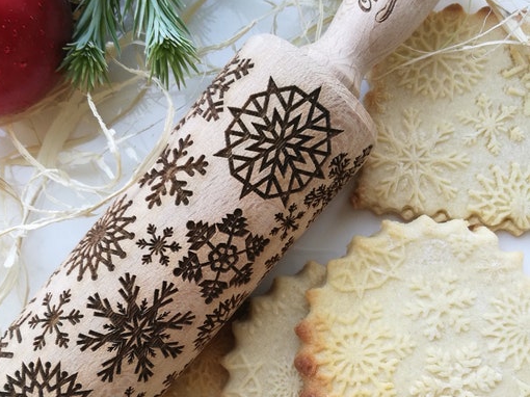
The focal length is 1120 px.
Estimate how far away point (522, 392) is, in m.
0.448
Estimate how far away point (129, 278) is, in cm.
40.7
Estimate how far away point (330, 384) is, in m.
0.447
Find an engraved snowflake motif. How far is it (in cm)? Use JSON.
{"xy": [279, 141], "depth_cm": 40.4}
